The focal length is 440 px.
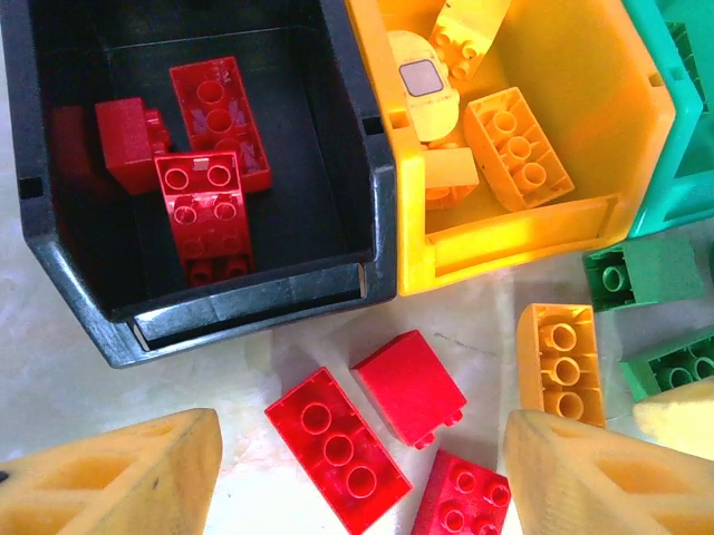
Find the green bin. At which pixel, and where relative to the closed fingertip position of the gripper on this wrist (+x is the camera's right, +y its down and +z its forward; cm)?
(681,134), offset (13.6, -8.6, 8.8)

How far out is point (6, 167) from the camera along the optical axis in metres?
0.212

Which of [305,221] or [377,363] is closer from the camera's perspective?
[377,363]

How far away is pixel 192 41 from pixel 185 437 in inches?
9.13

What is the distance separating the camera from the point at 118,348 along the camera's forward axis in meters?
0.165

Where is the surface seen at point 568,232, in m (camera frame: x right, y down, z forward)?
(0.099, -0.016, 0.205)

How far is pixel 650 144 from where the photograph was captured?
0.606 feet

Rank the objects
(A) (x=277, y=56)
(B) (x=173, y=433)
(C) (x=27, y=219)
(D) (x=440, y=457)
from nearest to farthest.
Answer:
(B) (x=173, y=433) → (C) (x=27, y=219) → (D) (x=440, y=457) → (A) (x=277, y=56)

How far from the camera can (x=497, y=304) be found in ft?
0.761

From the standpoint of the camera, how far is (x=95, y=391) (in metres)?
0.195

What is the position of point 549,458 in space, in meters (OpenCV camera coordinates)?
(0.032, 0.032, 0.073)

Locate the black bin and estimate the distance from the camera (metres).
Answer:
(379,201), 0.161 metres

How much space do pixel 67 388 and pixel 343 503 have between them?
0.132 m

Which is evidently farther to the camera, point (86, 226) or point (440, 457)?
point (440, 457)

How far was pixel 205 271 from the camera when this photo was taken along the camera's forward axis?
0.639ft

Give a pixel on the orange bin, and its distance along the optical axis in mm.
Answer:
[524,239], 200 mm

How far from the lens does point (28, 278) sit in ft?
0.663

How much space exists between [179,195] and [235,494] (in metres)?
0.133

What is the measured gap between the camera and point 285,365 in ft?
0.688
